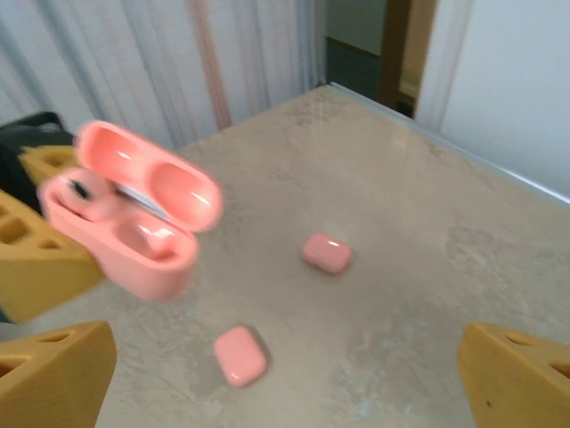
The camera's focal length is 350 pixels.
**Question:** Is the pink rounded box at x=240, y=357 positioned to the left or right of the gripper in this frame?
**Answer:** left

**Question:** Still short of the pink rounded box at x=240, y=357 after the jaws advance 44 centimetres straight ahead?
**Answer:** nope

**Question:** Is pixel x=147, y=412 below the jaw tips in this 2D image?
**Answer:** yep

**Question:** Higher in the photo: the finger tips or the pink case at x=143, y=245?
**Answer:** the pink case at x=143, y=245

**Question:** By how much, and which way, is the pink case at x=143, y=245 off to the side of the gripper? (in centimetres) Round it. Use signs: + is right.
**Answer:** -5

